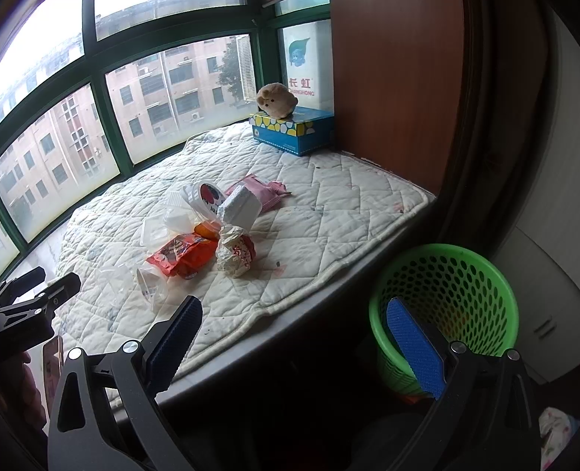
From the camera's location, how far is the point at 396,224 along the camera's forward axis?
0.338 m

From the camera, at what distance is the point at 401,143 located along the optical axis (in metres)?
0.399

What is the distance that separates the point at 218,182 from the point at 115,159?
48.7 cm

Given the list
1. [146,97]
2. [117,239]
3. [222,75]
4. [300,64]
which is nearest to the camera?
[117,239]

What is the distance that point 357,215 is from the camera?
0.362 m

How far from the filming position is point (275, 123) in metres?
0.534

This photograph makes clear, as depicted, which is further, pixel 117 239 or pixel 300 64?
pixel 300 64

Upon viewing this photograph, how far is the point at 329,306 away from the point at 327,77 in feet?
3.449

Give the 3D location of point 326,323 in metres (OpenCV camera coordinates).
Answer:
(0.054, 0.130, 0.319)

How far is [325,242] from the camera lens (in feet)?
1.084

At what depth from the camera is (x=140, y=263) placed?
34.3cm

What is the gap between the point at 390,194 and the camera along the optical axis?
0.397m

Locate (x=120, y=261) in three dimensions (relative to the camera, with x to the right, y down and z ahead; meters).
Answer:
(-0.326, 0.050, 0.350)

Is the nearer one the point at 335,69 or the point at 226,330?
the point at 226,330

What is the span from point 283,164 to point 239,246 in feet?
1.015

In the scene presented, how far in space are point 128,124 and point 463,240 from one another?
128.3 centimetres

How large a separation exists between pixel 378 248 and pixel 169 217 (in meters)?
0.342

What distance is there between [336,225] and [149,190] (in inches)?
20.14

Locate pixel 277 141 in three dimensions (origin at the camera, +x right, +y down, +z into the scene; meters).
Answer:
(-0.034, -0.253, 0.579)

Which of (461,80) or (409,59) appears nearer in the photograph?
(461,80)

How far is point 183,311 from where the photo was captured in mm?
95

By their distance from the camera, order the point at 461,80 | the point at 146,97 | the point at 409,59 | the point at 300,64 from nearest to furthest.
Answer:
the point at 461,80 → the point at 409,59 → the point at 146,97 → the point at 300,64

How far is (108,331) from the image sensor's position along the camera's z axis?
244 millimetres
